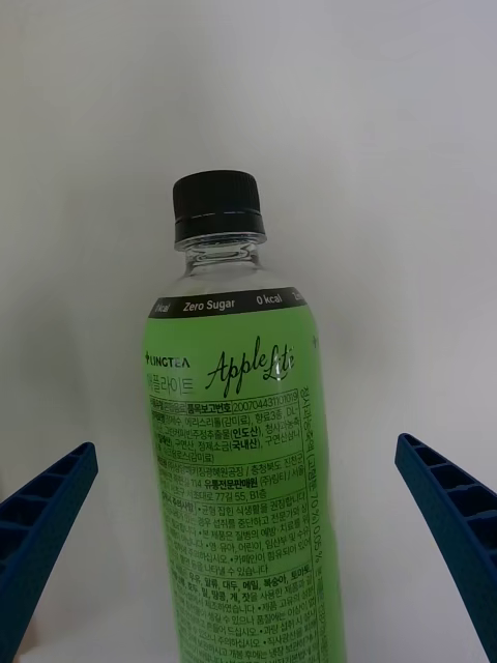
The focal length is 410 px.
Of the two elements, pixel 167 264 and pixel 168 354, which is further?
pixel 167 264

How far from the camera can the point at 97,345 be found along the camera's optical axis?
174 mm

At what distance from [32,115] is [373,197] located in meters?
0.149

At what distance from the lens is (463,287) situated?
0.628 ft

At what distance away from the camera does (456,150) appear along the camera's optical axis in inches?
7.34

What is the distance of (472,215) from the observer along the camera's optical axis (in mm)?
189

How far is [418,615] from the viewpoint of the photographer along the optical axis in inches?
7.90

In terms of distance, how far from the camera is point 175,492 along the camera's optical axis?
127 millimetres

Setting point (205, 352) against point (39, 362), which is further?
point (39, 362)

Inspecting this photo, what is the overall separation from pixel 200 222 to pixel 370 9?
13.6 centimetres

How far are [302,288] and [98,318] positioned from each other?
0.090 metres

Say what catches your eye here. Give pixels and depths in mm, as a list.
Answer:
- green bottle [243, 445]: 118 mm

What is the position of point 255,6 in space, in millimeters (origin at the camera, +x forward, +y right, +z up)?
(171, 3, 139)

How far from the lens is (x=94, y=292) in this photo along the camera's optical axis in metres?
0.172

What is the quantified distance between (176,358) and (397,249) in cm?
12.1

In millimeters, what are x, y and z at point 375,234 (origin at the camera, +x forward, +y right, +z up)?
(185, 58, 45)

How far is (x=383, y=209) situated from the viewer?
0.184 meters
